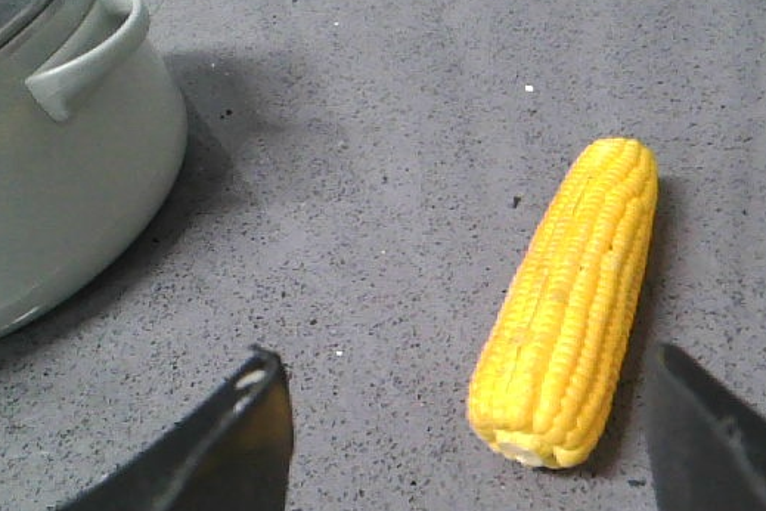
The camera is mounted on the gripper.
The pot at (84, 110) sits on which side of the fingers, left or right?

left

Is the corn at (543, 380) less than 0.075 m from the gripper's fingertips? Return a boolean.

false

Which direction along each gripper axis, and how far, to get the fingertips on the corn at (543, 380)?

2.9 cm right, 7.6 cm down and 11.6 cm forward

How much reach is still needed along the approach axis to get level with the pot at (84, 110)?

about 24.6 cm

